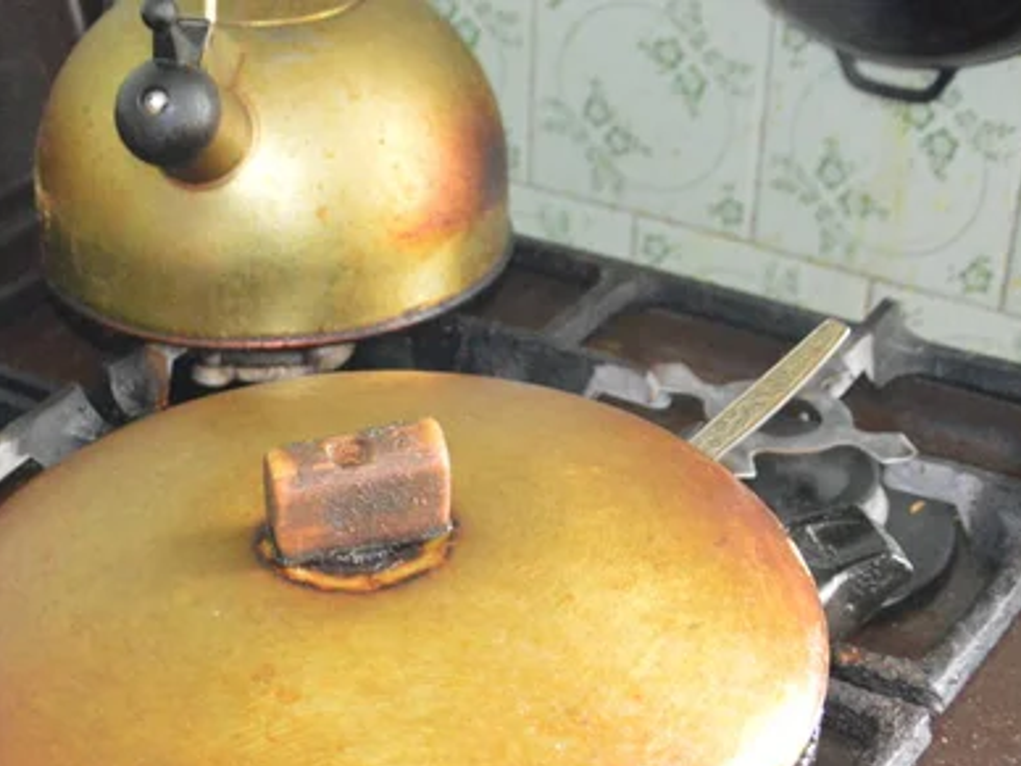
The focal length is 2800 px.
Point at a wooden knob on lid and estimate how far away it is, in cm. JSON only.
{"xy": [359, 506], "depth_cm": 81.2}
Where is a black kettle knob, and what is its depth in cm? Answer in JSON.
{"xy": [167, 114], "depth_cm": 96.7}
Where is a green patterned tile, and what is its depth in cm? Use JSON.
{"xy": [896, 172], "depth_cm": 140.9}
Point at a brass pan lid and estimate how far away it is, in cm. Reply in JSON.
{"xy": [367, 688], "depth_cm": 78.7}
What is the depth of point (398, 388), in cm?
92.9
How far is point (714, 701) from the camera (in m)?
0.793
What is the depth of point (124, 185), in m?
1.050
